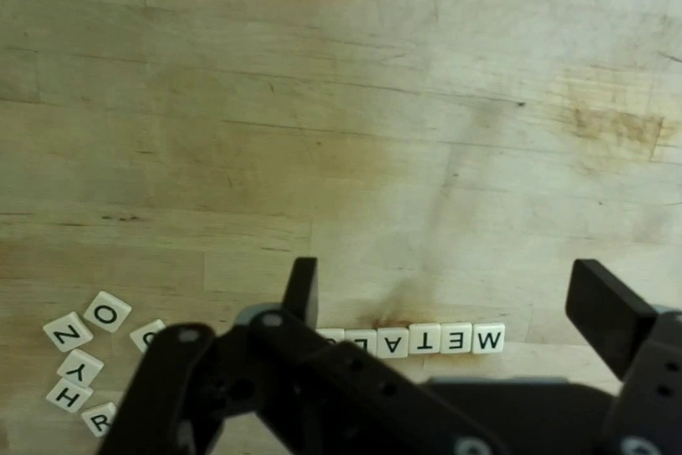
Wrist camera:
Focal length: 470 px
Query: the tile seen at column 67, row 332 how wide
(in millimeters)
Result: 21 millimeters
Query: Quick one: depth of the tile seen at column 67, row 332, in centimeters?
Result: 25.5 centimeters
